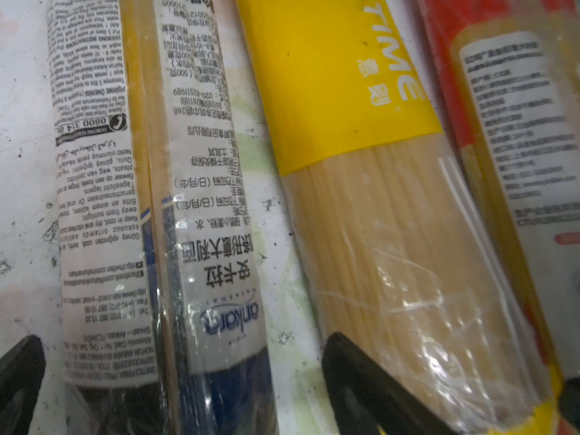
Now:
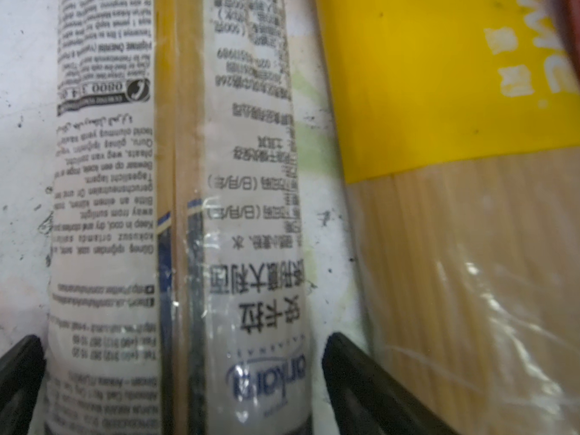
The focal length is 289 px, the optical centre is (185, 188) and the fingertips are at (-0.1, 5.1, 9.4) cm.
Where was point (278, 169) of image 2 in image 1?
[224, 170]
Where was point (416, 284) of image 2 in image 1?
[331, 243]
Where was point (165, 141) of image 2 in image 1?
[141, 158]
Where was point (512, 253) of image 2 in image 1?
[385, 211]
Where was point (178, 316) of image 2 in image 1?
[161, 281]
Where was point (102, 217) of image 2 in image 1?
[99, 217]
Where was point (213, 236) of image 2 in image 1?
[182, 222]
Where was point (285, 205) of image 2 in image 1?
[232, 195]
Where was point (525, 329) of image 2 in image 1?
[396, 261]
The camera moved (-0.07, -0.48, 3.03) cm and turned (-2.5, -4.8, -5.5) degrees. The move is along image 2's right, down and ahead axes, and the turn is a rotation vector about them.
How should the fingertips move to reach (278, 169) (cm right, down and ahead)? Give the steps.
Same point in image 1: (224, 170)
Lens distortion: small
With the camera's turn undone = (224, 170) rotated by (2.5, 4.8, 5.5) degrees = (251, 162)
Parallax in x = 251 - 278 = -27 px
Pixels from centre = 251 - 185 = 66 px
Depth = (focal length × move right - pixels from centre × move ahead) / parallax = (289 × (-0.07) - 66 × 3.03) / (-27) = (-20.23 - 199.98) / (-27) = -220.21 / (-27) = 8.2 cm
Right of the camera = (x - centre x) × depth / focal length = (278 - 185) × 8.2 / 289 = 2.6 cm
Down from the camera = (y - centre y) × depth / focal length = (169 - 188) × 8.2 / 289 = -0.5 cm
Offset = (right, down, depth) - fingertips = (2.6, -0.5, 8.2) - (-0.1, 5.1, 9.4) = (2.7, -5.6, -1.2) cm
Is that point where the fingertips would close? no
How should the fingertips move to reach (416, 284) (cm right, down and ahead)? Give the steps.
Same point in image 1: (331, 243)
Lens distortion: small
With the camera's turn undone = (331, 243) rotated by (2.5, 4.8, 5.5) degrees = (356, 248)
Parallax in x = 356 - 416 = -60 px
Pixels from centre = 356 - 185 = 171 px
Depth = (focal length × move right - pixels from centre × move ahead) / parallax = (289 × (-0.07) - 171 × 3.03) / (-60) = (-20.23 - 518.13) / (-60) = -538.36 / (-60) = 9.0 cm
Right of the camera ≈ 7.2 cm
Down from the camera ≈ 2.8 cm
Offset = (right, down, depth) - fingertips = (7.2, 2.8, 9.0) - (-0.1, 5.1, 9.4) = (7.3, -2.3, -0.4) cm
Is that point where the fingertips would close? no
